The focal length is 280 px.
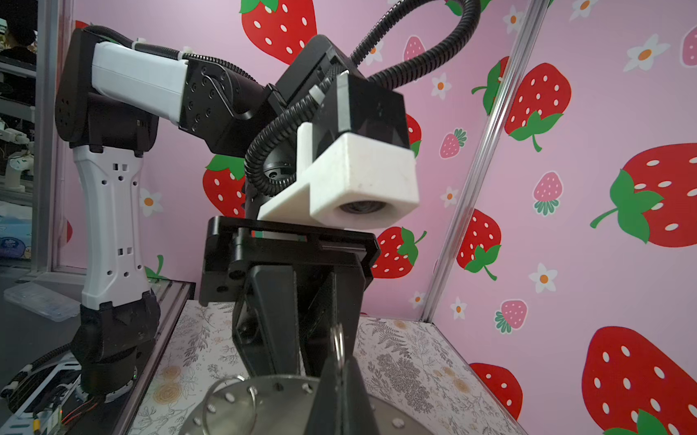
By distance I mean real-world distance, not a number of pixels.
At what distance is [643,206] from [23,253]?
4.141 feet

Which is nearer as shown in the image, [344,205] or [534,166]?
[344,205]

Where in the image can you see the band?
[253, 395]

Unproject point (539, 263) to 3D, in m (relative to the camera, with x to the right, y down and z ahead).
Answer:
(0.443, 0.099, 0.652)

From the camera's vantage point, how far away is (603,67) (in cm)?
60.3

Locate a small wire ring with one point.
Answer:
(339,343)

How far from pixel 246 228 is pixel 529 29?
3.147 ft

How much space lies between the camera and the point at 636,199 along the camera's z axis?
51.5 centimetres

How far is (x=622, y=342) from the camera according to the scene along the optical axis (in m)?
0.495

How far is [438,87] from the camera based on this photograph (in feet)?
2.483

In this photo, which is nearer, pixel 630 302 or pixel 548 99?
pixel 630 302

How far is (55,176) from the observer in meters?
0.568

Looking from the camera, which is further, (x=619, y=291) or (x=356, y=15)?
(x=356, y=15)

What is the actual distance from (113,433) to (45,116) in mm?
566

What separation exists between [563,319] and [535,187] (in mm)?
289

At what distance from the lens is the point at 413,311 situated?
94.2 cm

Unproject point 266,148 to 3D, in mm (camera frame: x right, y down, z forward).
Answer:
(-43, -34, 142)

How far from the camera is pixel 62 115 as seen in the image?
12.35 inches

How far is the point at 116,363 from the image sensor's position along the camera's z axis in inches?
15.05
